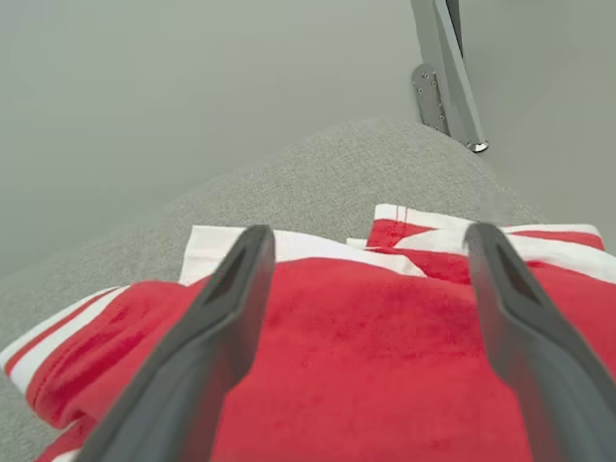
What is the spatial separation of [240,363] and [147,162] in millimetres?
576

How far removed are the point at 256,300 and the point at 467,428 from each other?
6.9cm

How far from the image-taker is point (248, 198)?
300 mm

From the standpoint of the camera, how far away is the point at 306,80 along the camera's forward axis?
1.957 ft

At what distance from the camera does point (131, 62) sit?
53.4 centimetres

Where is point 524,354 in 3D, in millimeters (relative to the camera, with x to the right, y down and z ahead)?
(34, 19, 75)

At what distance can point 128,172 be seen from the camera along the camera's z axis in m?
0.626

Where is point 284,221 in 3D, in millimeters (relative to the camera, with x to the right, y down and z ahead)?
(-12, -6, 275)

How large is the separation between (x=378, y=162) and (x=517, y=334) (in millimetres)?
223

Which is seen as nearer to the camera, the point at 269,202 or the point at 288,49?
the point at 269,202

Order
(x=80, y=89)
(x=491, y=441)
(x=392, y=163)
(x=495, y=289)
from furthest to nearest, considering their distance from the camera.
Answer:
1. (x=80, y=89)
2. (x=392, y=163)
3. (x=491, y=441)
4. (x=495, y=289)

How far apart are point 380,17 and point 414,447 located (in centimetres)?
53.7

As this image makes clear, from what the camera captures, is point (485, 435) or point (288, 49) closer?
point (485, 435)

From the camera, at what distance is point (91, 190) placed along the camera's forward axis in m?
0.630

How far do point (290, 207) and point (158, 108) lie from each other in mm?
360

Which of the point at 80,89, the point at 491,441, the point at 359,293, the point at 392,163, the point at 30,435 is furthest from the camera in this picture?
the point at 80,89

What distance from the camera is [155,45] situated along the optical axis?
1.728ft

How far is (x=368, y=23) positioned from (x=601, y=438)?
22.54 inches

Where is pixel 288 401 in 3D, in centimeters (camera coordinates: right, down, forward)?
(-0.5, 4.7, 14.0)

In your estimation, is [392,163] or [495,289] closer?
[495,289]

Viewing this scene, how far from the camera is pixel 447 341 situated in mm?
142

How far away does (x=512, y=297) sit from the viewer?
0.081 meters

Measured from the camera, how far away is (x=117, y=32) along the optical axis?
50.9 centimetres
